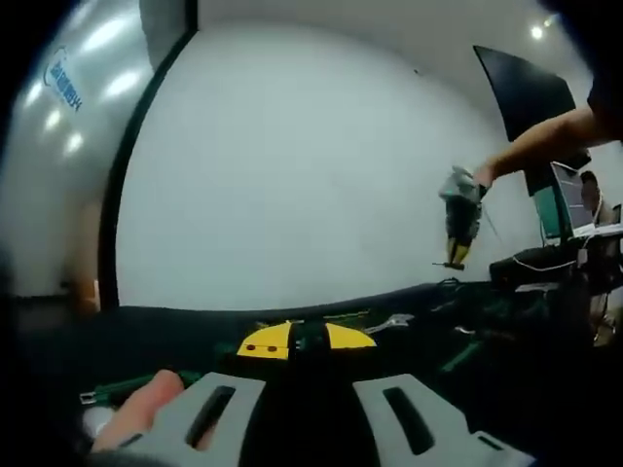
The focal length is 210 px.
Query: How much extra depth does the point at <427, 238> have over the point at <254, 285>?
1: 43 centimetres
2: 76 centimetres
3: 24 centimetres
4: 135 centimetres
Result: 3
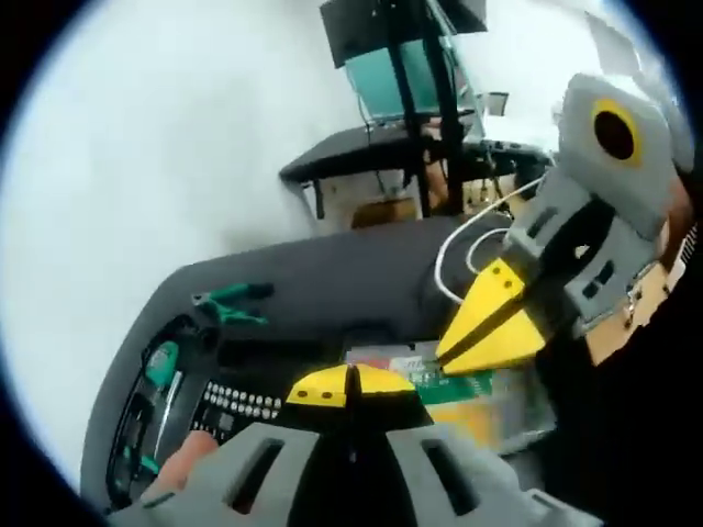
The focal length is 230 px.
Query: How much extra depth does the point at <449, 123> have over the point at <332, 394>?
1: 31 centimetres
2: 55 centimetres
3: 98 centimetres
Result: 1
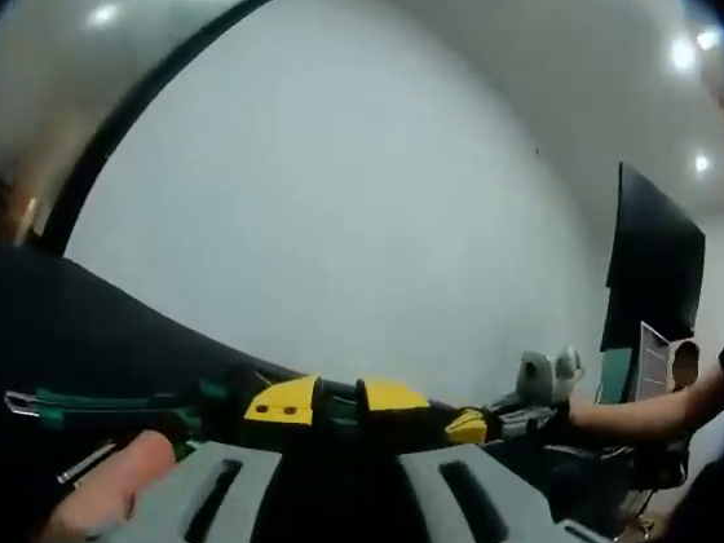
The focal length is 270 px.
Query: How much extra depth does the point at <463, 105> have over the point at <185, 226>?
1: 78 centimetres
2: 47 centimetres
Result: 2
